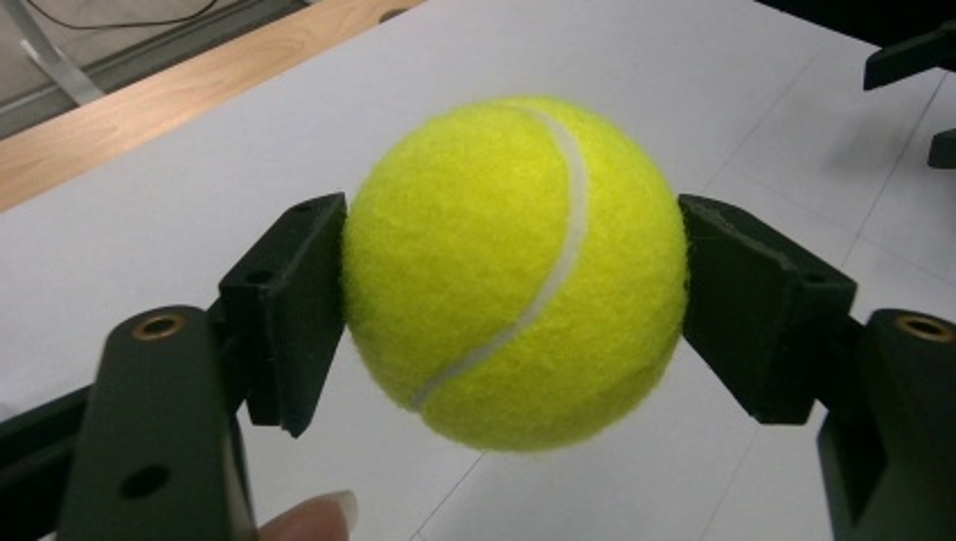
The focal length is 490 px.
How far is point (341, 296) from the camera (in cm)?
10.3
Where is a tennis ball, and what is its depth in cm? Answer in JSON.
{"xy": [515, 249], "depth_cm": 8.0}
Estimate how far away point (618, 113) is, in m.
0.37
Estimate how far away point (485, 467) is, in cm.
21.5
